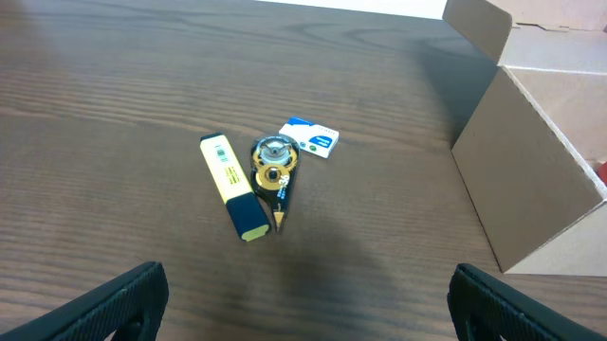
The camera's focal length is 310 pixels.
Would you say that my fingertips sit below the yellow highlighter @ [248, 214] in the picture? Yes.
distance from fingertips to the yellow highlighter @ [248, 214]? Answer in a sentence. Distance is 14.9 centimeters.
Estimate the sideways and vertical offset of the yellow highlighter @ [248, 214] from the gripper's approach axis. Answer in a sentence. Shift 4.4 centimeters left and 6.2 centimeters down.
